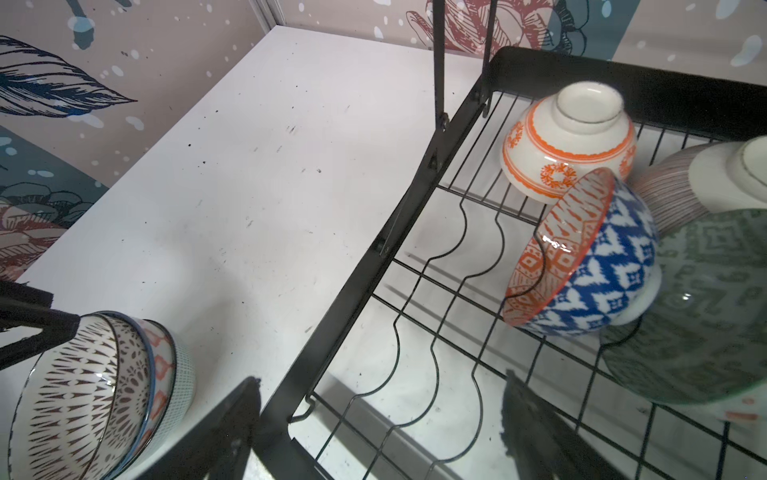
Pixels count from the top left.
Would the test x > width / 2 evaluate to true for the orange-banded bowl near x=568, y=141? Yes
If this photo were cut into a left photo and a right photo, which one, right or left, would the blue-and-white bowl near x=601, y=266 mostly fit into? Right
